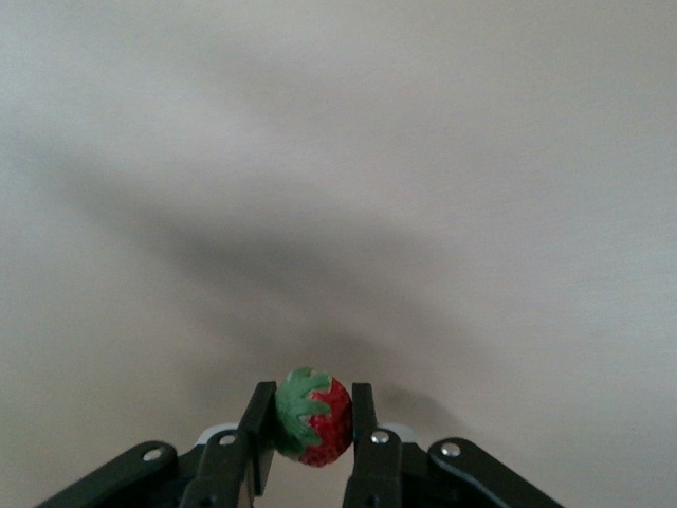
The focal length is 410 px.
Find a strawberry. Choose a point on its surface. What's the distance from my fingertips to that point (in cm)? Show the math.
Where the fingertips would meet: at (314, 404), depth ~ 16.4 cm
Strawberry: at (313, 404), depth ~ 13.4 cm
Ahead = object depth - fingertip depth = 13.4 - 16.4 = -3.0 cm
Right of the fingertips ~ 0.2 cm
Down from the fingertips ~ -1.1 cm
Total distance = sqrt(ahead**2 + right**2 + down**2) = sqrt((-3.0)**2 + 0.2**2 + (-1.1)**2) = 3.2 cm
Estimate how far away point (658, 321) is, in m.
0.16
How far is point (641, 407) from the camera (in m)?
0.16
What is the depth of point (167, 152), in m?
0.24
